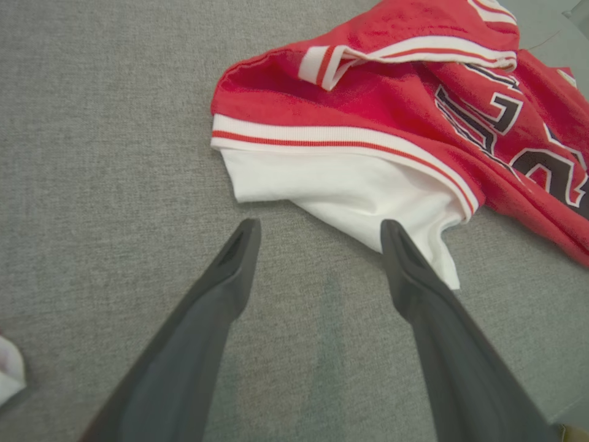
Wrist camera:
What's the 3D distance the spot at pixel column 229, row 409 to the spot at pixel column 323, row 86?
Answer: 154 mm
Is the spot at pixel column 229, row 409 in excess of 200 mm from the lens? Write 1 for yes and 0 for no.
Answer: 0
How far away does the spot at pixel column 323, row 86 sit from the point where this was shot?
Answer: 150 mm
